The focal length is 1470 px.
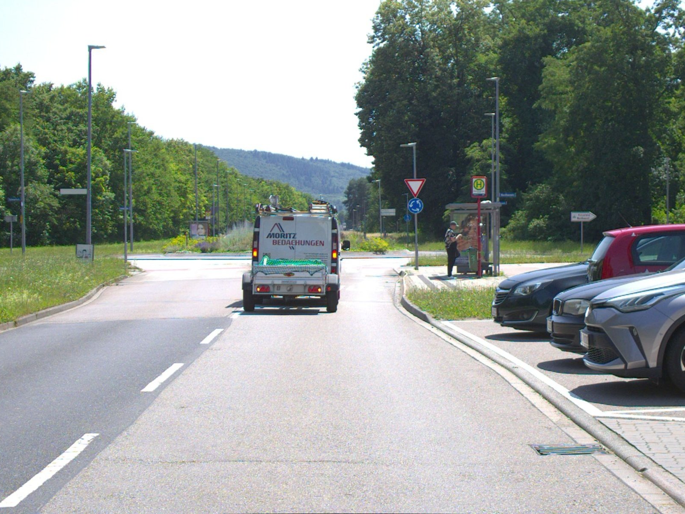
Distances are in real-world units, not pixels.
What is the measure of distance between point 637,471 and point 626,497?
35.8 inches

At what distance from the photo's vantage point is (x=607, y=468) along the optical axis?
977cm

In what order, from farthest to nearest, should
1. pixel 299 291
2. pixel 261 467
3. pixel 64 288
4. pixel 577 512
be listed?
1. pixel 64 288
2. pixel 299 291
3. pixel 261 467
4. pixel 577 512

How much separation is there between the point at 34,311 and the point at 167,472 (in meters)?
18.4

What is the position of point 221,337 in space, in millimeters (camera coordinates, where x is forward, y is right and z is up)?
(21556, -1780, -1175)

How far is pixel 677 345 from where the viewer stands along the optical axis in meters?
12.5

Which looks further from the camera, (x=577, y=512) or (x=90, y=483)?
(x=90, y=483)

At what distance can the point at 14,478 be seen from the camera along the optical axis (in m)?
9.29

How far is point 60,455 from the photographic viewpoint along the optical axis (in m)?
10.2

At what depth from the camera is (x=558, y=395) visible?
1362 centimetres

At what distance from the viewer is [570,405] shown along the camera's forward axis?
42.2 ft

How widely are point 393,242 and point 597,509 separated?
71.3 m

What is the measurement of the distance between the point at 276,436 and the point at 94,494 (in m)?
2.69

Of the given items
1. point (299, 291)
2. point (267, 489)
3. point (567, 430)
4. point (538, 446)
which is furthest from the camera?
point (299, 291)

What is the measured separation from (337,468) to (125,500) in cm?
169

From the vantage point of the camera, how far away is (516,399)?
13.6m

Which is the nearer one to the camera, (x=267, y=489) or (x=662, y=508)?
(x=662, y=508)

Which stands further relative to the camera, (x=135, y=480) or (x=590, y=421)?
(x=590, y=421)

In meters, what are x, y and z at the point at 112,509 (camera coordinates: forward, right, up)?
(8.22, -1.29, -1.40)

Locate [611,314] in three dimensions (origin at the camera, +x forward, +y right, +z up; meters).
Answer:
(12.97, 2.38, -0.50)

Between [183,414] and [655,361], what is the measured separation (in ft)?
13.3

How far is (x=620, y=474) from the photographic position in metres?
9.49

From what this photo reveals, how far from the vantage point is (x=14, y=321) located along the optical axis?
82.0 ft
